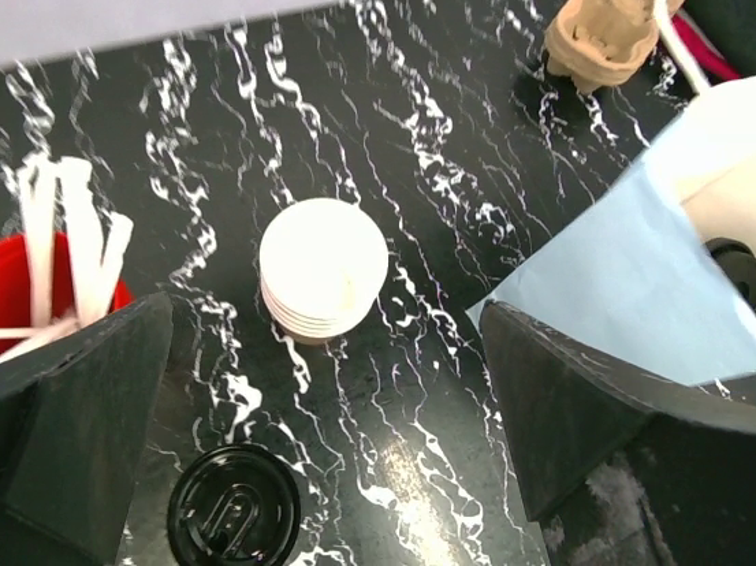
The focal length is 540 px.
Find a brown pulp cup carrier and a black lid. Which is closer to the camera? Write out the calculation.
Brown pulp cup carrier: at (602, 36), depth ~ 62.7 cm
Black lid: at (234, 503), depth ~ 36.7 cm
Depths: 36.7 < 62.7
Answer: black lid
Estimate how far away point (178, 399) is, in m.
0.45
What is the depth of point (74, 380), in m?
0.09
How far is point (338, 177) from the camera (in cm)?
55.4
